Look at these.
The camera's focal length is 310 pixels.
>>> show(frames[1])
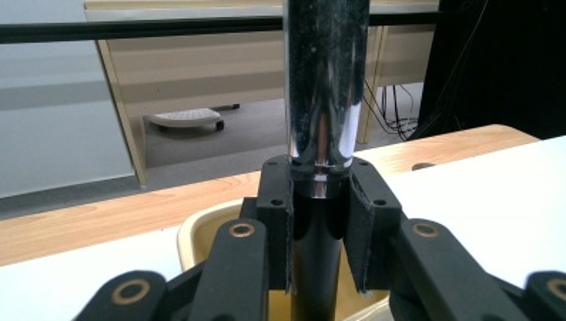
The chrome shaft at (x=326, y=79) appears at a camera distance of 75 millimetres.
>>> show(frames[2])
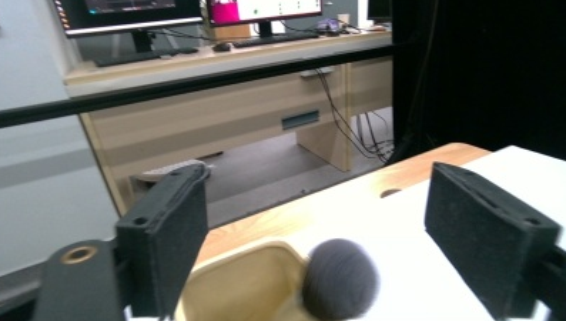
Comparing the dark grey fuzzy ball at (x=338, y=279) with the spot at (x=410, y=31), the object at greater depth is the spot at (x=410, y=31).
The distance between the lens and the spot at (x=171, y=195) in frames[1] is 367 millimetres.
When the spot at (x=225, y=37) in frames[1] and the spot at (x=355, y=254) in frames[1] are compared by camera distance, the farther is the spot at (x=225, y=37) in frames[1].
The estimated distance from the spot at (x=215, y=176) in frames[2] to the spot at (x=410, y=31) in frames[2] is 1282 millimetres.
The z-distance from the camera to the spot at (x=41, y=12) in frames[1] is 944 millimetres.
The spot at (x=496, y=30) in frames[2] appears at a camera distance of 1201 millimetres.
